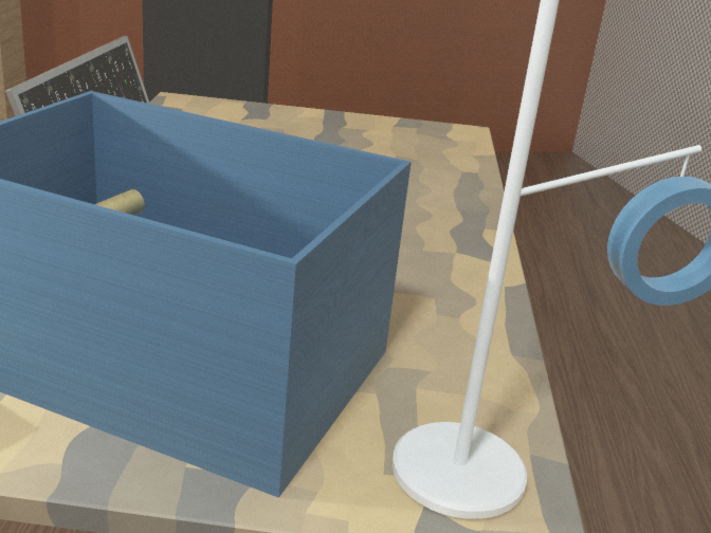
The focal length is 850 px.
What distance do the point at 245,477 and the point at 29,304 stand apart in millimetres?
242

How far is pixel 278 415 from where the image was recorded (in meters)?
0.671

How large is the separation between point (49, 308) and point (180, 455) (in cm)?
17.1

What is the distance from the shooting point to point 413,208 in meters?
1.296

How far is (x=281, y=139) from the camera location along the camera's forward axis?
86.4cm

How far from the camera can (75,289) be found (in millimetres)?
703

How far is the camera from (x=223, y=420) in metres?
0.696

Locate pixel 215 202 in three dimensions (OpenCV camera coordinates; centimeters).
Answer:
(-15.4, -7.0, 92.6)

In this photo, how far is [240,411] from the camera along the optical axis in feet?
2.249

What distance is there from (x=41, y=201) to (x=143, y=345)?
14.3 cm

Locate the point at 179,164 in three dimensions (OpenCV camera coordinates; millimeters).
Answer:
(-194, -112, 925)

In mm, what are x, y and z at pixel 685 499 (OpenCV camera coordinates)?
(815, 577, 2131)

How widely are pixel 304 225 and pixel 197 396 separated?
0.260 metres

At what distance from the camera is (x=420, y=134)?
5.339 ft

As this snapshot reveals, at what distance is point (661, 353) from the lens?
2.755m

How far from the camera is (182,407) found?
0.709 metres

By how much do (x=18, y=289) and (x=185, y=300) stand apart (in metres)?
0.175
